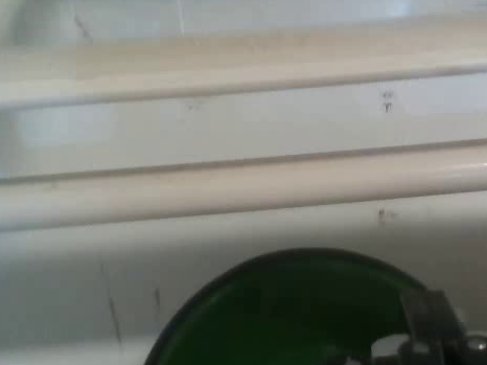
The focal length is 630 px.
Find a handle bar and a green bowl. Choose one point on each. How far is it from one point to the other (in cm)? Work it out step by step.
Handle bar: pixel (290, 180), depth ~ 22.6 cm
Green bowl: pixel (259, 337), depth ~ 32.1 cm
Difference across the image ~ 7.6 cm
Depth difference = 32.1 - 22.6 = 9.5 cm
Straight-line distance = sqrt(difference across the image**2 + depth difference**2) = sqrt(7.6**2 + 9.5**2) = 12.2 cm
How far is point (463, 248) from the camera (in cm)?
34.8
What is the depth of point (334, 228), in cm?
35.2
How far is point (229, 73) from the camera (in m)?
0.21
